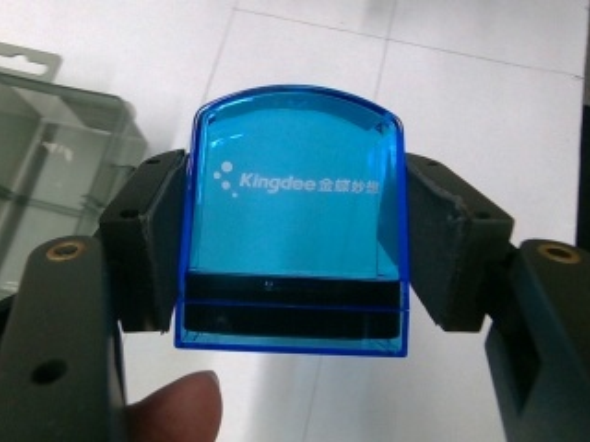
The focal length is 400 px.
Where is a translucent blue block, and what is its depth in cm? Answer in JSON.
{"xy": [295, 256], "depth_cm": 8.4}
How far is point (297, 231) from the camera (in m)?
0.09
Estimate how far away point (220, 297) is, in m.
0.08
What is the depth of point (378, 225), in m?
0.09
